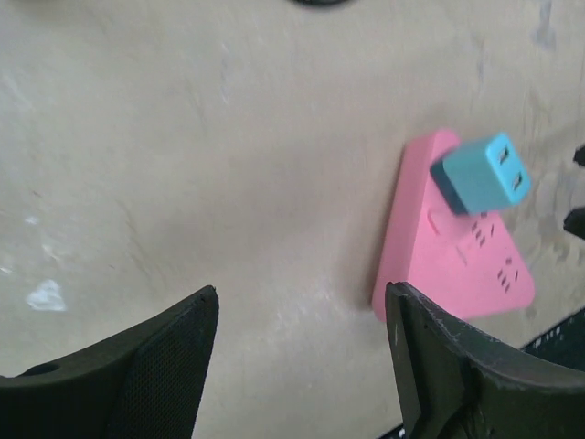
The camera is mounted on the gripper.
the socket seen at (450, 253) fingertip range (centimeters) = 13.9
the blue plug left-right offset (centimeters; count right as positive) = 9.5
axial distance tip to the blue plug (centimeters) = 9.0
